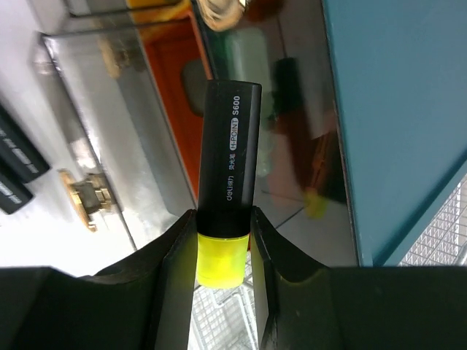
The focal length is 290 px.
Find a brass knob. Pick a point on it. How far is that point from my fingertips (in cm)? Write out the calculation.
Where the fingertips would meet: at (224, 214), depth ≈ 14.9 cm
Brass knob: at (90, 195), depth ≈ 15.4 cm
Forward = object depth - fingertip depth = 15.4 - 14.9 = 0.5 cm
Right of the fingertips ≈ -7.2 cm
Down from the fingertips ≈ -1.0 cm
Distance = sqrt(forward^2 + right^2 + down^2) = sqrt(0.5^2 + (-7.2)^2 + (-1.0)^2) = 7.3 cm
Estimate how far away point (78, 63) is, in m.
0.255
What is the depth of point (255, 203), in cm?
18.7
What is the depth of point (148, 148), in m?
0.287
